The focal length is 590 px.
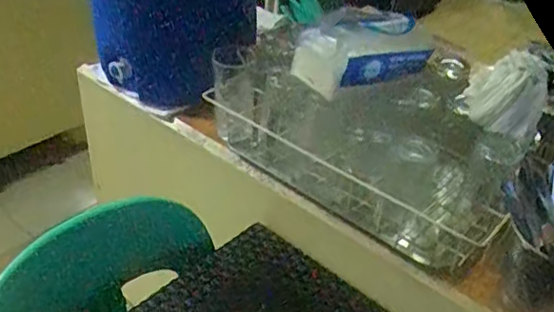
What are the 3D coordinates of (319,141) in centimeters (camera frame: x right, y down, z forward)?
(6.3, -2.2, 87.8)

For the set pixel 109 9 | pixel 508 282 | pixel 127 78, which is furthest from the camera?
pixel 127 78

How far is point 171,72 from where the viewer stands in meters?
1.18

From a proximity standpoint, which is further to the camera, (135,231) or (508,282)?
(135,231)

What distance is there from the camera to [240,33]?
1.21 metres

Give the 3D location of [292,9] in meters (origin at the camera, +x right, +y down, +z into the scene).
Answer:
(0.045, -0.420, 1.683)

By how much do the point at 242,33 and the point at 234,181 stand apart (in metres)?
0.36

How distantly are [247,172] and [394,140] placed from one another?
0.26 metres

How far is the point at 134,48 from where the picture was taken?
105.9cm

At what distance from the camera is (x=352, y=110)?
82.4 cm

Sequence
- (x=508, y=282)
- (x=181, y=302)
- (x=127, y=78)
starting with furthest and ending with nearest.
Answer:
(x=127, y=78), (x=181, y=302), (x=508, y=282)

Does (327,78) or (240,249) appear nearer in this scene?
(327,78)

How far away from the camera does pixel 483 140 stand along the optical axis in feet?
2.64

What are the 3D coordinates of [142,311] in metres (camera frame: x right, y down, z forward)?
(-0.190, 0.220, 0.828)

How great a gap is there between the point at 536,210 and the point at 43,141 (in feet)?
5.72

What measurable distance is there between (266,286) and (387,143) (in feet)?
0.93

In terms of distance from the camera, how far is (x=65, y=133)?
83.19 inches

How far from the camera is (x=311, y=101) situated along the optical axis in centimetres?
85.6

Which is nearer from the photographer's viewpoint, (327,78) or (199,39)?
(327,78)

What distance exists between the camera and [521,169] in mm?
751

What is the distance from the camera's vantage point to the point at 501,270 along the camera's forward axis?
0.78 m

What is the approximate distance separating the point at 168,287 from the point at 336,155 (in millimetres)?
314

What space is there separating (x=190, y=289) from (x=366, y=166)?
0.32 m
